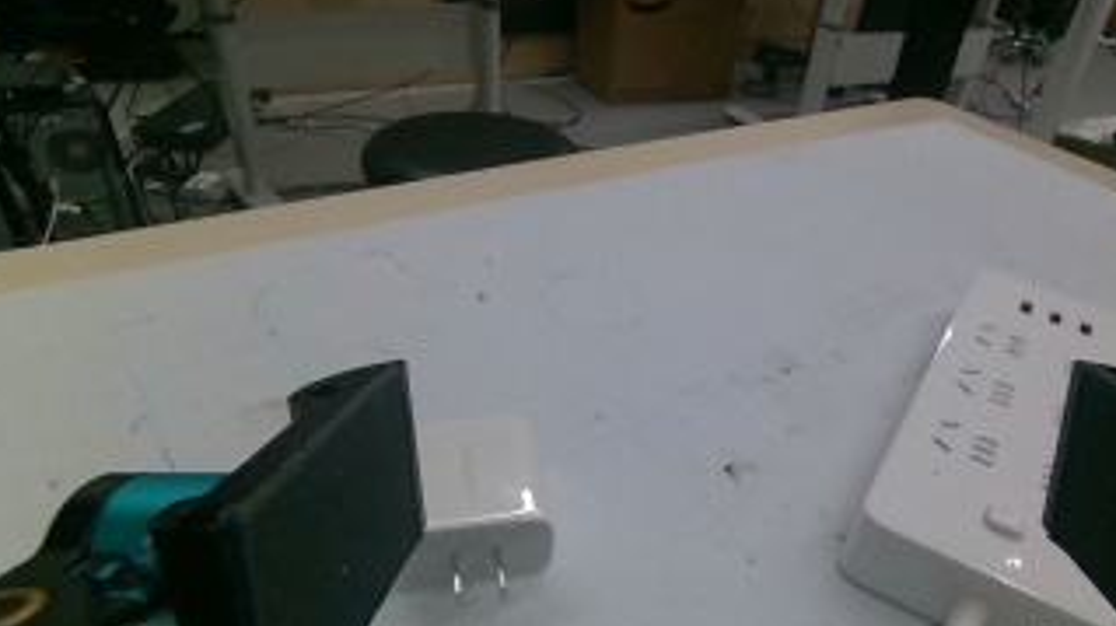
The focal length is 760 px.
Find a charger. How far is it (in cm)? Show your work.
Pixel: (488, 540)
Edges: (474, 421), (474, 582)
Size in pixels = 582 - 421 = 161 px
Actual size: about 5.2 cm
Depth = focal length * actual size / size in pixels = 760 * 5.2 / 161 = 24.5 cm
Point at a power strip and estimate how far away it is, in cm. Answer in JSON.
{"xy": [946, 543], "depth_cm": 23.7}
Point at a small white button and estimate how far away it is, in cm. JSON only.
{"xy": [1002, 519], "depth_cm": 24.6}
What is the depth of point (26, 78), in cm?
126.0
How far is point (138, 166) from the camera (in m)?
1.72
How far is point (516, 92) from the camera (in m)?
2.60
